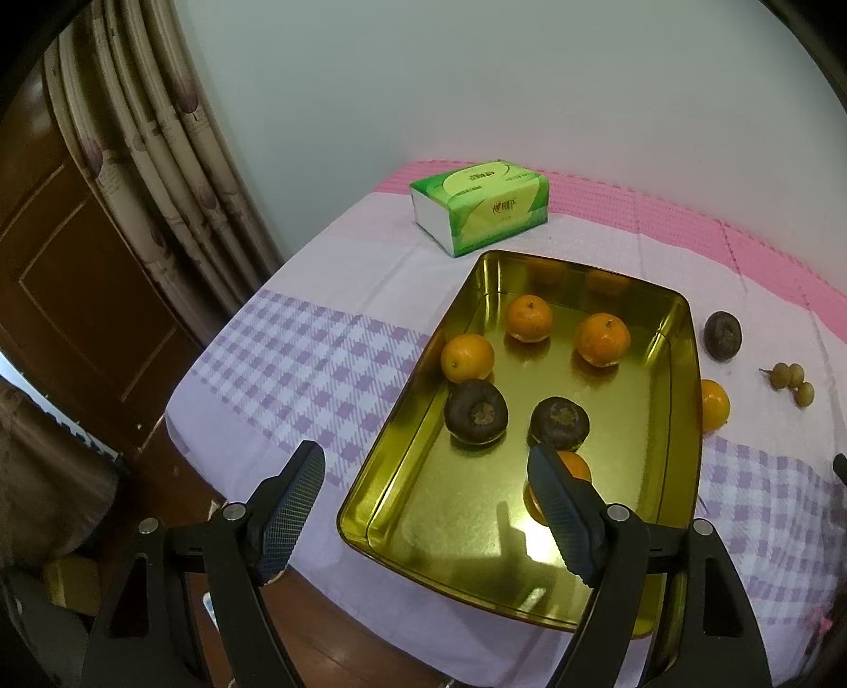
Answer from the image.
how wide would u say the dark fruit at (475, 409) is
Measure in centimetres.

4.0 centimetres, roughly.

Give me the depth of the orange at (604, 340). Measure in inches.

Around 8.0 inches.

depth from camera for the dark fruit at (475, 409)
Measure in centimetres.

19.3 centimetres from the camera.

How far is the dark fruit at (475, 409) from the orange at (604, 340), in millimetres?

~105 millimetres

